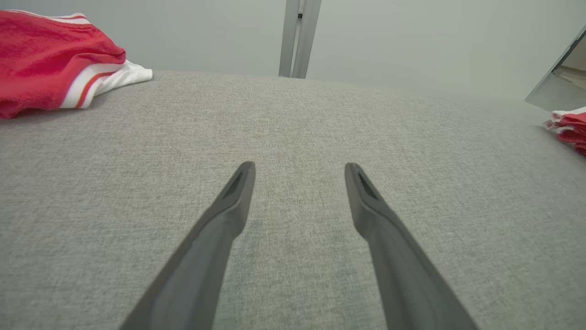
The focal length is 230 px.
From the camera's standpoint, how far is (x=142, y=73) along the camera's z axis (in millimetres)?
239

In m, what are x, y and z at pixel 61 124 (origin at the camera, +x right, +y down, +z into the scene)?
(-0.182, -0.026, 0.167)

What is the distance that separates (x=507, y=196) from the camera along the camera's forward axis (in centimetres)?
18.2

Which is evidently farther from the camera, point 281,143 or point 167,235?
point 281,143

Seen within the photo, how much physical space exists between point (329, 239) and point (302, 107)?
15.1cm

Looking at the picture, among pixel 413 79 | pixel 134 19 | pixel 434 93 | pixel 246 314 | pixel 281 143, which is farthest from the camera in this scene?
pixel 413 79

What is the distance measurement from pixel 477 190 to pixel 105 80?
351 mm

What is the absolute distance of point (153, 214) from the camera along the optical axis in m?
0.124

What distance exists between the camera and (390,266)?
0.061 m

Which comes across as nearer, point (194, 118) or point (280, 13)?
point (194, 118)

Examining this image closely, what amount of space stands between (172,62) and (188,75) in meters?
0.347

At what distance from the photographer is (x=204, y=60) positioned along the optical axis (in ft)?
1.830

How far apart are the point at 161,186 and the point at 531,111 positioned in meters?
0.594

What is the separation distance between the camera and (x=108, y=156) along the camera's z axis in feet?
0.491

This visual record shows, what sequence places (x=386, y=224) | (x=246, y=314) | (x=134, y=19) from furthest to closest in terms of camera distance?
(x=134, y=19)
(x=246, y=314)
(x=386, y=224)

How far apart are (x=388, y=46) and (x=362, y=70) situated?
0.296 feet

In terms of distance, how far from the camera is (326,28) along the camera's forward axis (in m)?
0.557

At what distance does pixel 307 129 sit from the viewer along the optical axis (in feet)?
0.683

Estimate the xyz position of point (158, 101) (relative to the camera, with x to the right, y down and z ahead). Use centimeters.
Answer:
(-12.8, -5.4, 21.1)

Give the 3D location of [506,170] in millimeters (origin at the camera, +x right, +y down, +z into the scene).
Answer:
(208, 13, 211)

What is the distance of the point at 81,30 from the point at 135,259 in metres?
0.241

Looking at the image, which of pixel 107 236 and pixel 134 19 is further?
pixel 134 19

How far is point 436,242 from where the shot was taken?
0.456 ft
